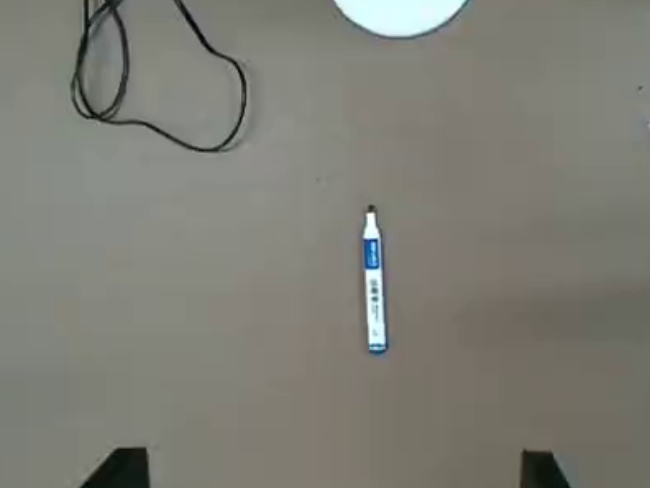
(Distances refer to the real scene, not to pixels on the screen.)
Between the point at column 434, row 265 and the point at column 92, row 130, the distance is 343 millimeters.
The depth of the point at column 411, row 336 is 592 millimeters.
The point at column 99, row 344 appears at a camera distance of 632 millimeters.
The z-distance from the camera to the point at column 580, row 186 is 561 millimeters.
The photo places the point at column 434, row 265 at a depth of 584 millimeters.
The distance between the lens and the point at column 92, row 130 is 615 millimeters.
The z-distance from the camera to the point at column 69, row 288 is 631 millimeters.
